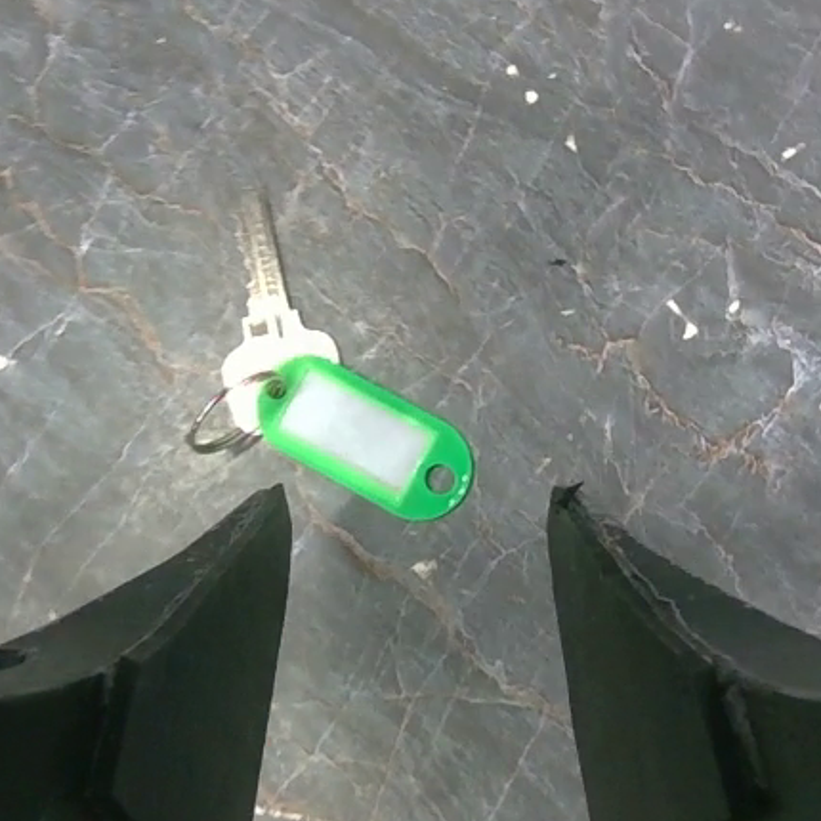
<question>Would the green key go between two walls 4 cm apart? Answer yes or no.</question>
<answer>yes</answer>
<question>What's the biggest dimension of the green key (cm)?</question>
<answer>around 4.9 cm</answer>
